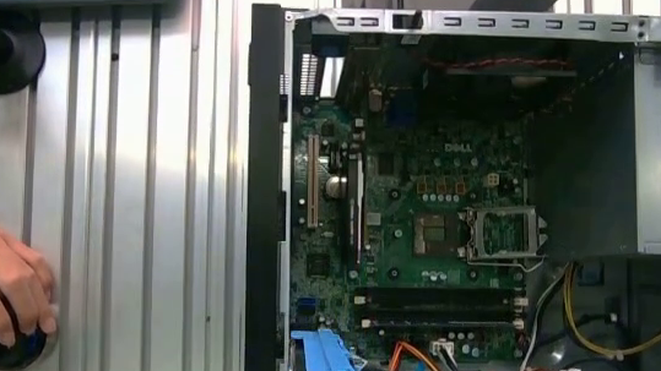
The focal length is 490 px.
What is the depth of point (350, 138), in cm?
45.9
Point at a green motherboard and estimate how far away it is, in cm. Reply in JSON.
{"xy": [383, 274], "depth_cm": 45.6}
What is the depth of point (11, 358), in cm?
42.0
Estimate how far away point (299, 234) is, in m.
0.455
